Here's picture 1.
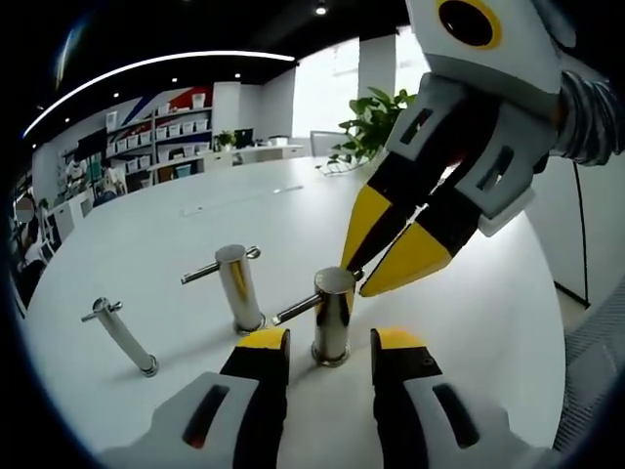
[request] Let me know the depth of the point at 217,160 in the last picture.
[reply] 2.3m
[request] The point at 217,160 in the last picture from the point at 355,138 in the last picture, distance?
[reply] 2.3m
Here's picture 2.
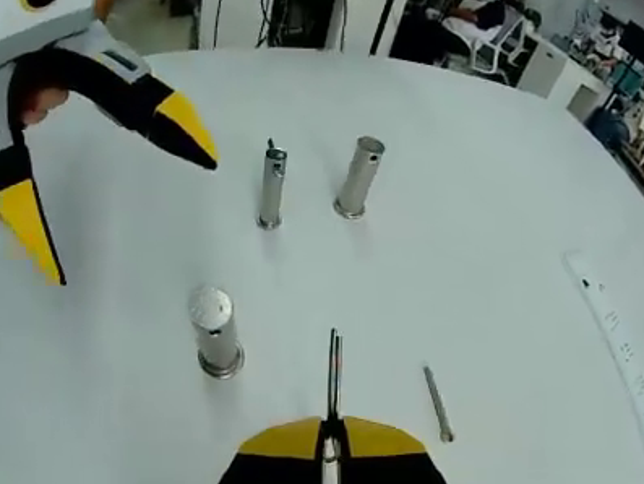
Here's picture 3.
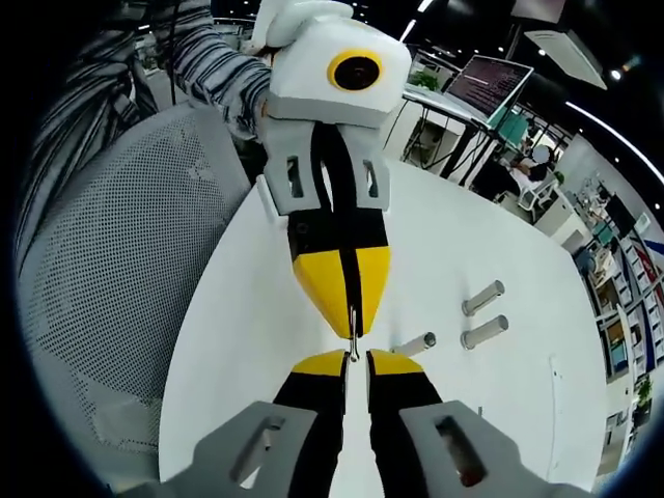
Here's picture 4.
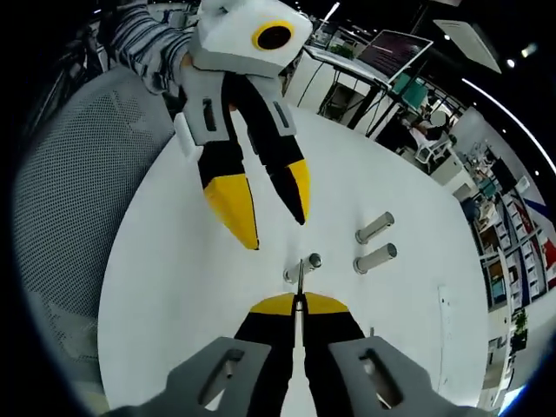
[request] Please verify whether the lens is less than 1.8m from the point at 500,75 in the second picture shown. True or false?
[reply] false
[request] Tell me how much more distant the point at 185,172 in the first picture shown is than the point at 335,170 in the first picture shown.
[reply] 2.7m
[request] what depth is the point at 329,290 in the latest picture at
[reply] 0.2m
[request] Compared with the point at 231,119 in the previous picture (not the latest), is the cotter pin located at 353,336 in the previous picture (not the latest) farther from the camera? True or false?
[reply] false
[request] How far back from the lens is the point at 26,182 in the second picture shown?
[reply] 0.1m
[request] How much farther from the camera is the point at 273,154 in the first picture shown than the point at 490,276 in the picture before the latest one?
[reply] 2.9m
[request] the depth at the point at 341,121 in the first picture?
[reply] 3.0m
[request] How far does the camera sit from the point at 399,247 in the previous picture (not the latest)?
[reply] 0.3m
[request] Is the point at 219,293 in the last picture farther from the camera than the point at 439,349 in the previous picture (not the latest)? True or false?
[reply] false
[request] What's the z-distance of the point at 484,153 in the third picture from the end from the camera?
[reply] 0.4m
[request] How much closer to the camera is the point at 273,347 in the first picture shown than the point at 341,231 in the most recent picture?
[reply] 0.2m
